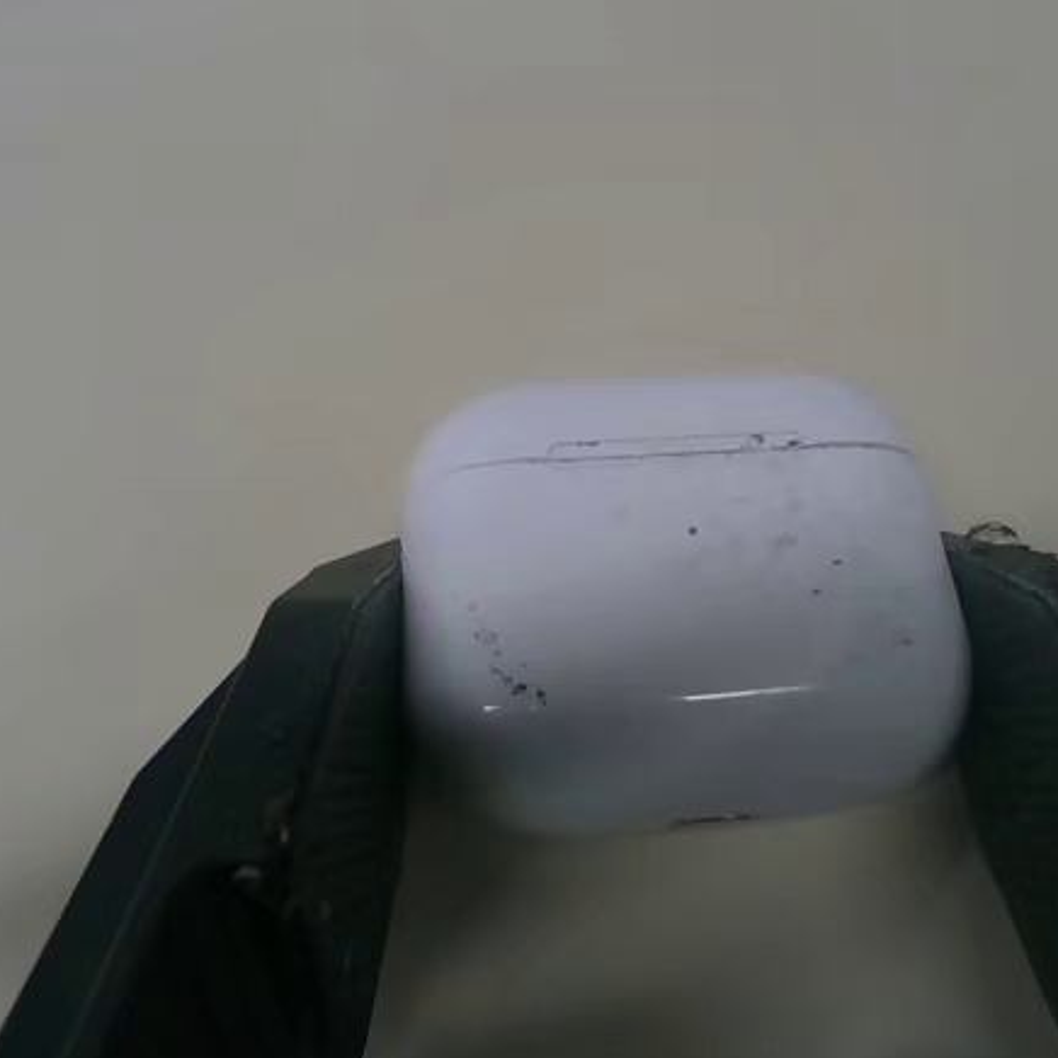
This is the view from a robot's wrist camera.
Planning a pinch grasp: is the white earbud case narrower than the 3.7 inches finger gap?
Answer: Yes.
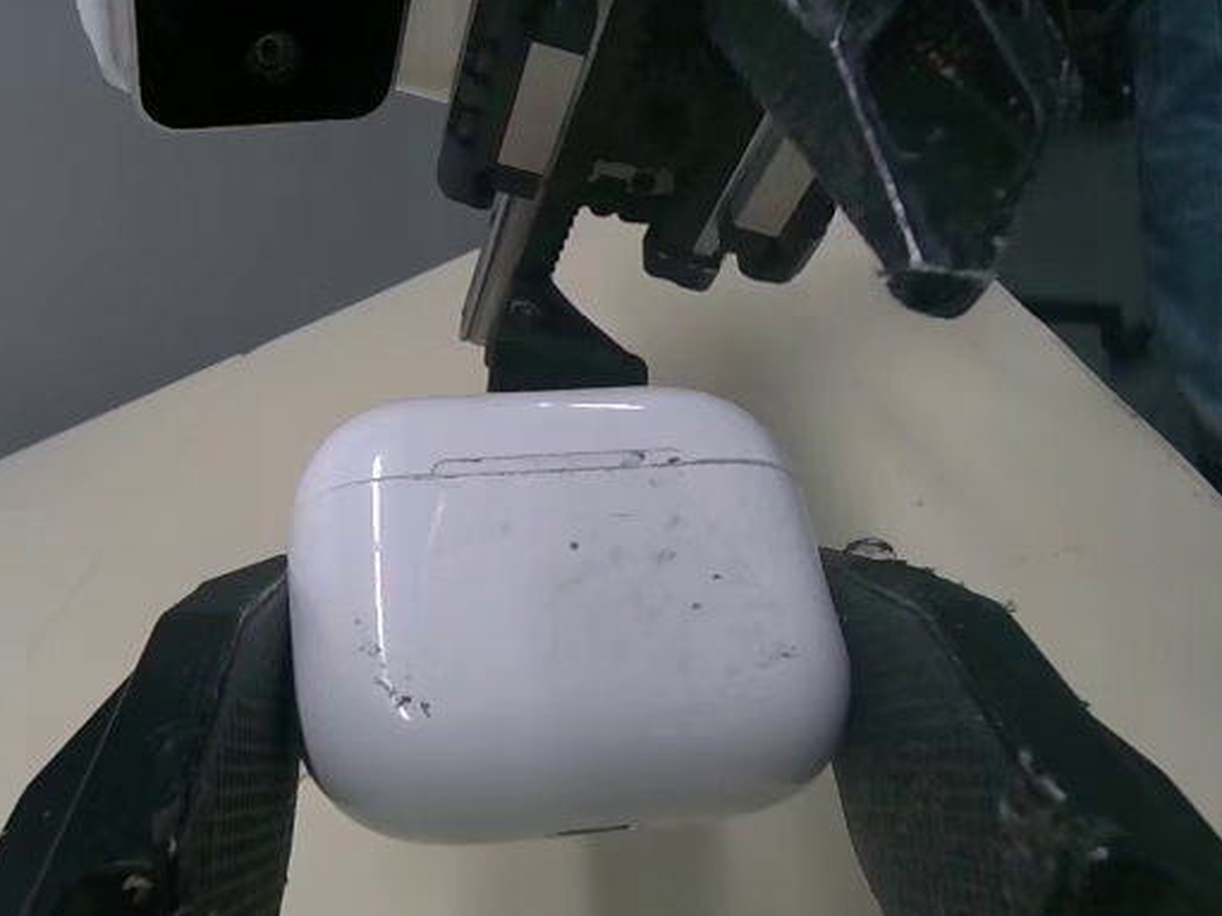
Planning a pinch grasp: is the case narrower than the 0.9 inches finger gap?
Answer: No.
